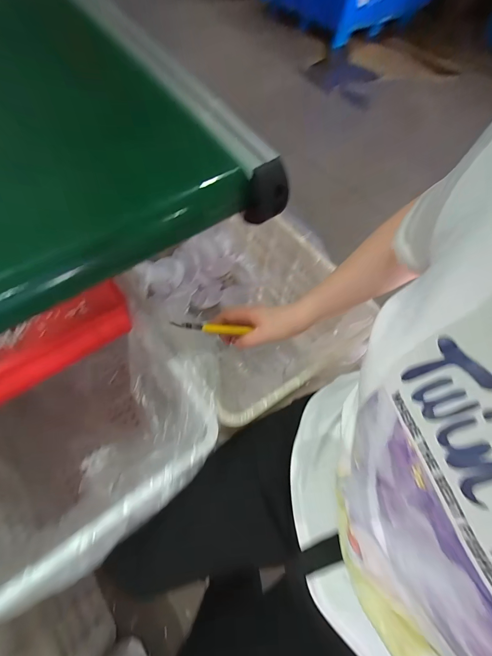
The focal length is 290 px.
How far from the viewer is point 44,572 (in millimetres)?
300

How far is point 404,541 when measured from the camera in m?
0.177

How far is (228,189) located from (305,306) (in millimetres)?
187

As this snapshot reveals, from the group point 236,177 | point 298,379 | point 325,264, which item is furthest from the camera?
point 325,264

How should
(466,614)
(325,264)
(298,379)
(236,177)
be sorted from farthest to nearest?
(325,264)
(298,379)
(236,177)
(466,614)

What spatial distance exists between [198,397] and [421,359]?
12.26 inches

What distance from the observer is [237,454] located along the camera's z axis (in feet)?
1.729

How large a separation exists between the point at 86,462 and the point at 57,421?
11.7cm

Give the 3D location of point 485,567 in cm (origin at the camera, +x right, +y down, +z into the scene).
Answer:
(10.9, 11.0, 13.6)

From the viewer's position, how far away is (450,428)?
160mm

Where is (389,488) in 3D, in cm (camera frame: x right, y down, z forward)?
(9.0, 10.3, 18.8)

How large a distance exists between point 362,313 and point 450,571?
42.2cm

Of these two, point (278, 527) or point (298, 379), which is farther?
point (298, 379)

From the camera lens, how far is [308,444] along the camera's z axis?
34.6 centimetres

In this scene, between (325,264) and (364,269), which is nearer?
(364,269)

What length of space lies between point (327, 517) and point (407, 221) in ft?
1.049

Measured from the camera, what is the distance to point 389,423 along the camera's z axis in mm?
192

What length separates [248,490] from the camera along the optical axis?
1.619 ft

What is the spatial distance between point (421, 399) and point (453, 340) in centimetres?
3.8

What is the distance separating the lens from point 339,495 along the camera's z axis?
273mm

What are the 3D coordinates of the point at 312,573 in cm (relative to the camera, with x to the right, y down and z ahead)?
(6.4, 24.5, 28.2)

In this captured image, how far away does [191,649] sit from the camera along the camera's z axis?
0.453 meters
